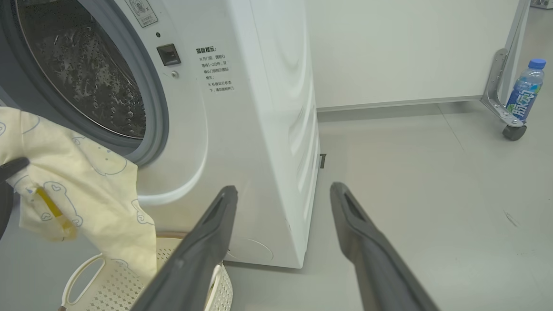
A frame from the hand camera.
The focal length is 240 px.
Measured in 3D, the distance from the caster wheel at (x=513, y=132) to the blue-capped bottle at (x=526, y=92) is 13.9 cm.
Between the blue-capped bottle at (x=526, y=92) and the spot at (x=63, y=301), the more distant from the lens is the blue-capped bottle at (x=526, y=92).
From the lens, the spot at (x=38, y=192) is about 28.5 cm away.
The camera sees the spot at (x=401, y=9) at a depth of 69.5 cm.
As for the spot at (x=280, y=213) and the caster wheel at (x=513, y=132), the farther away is the caster wheel at (x=513, y=132).
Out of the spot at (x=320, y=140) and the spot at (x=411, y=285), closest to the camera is the spot at (x=411, y=285).
